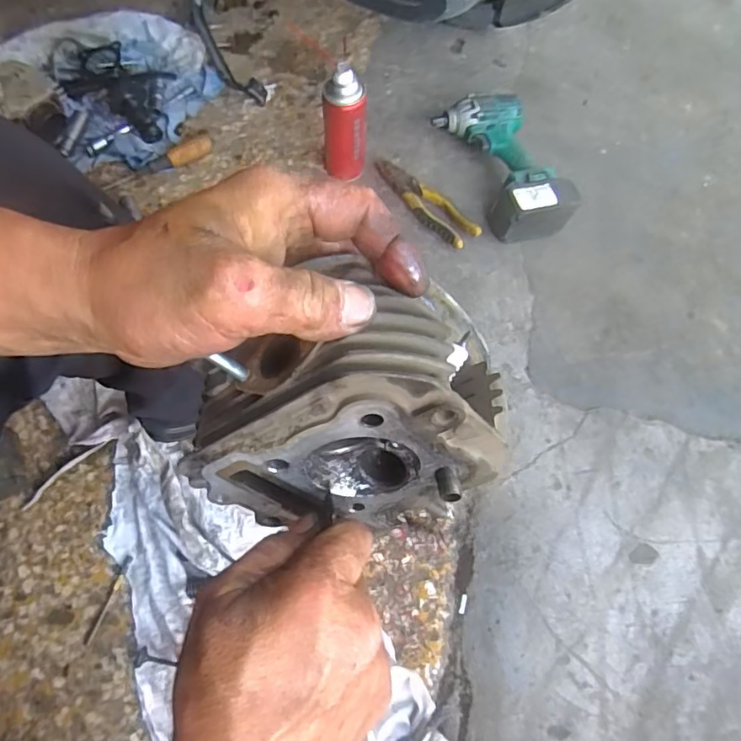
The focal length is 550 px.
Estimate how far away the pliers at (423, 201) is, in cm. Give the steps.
Opposite edges: (375, 159), (473, 237)
Real span parallel to the image plane ~ 18.7 cm
Span in pixels = sqrt((473 - 375)**2 + (237 - 159)**2) = 125 px
Distance = focal length * real span / span in pixels = 550 * 18.7 / 125 = 82.3 cm
